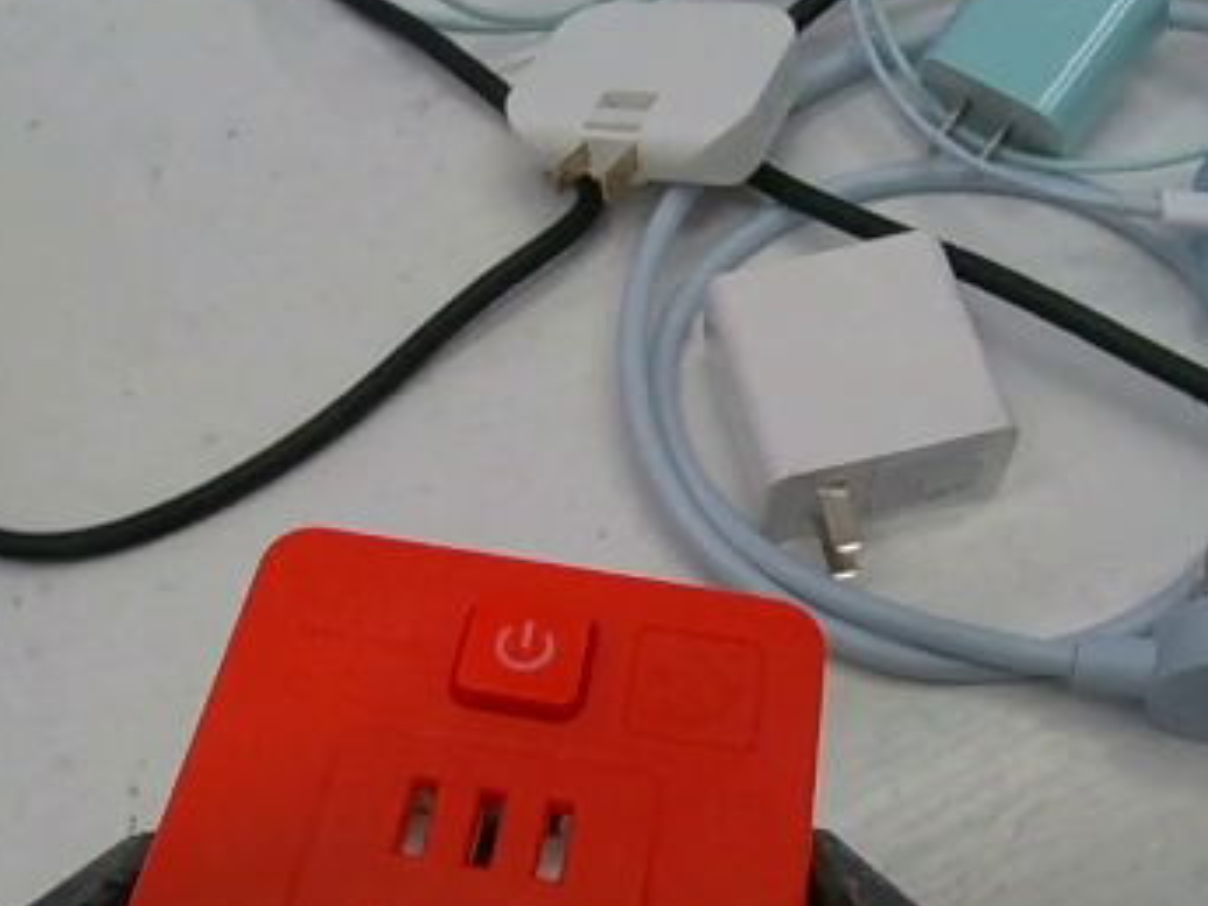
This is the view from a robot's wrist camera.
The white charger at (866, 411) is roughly 0.054 m across.
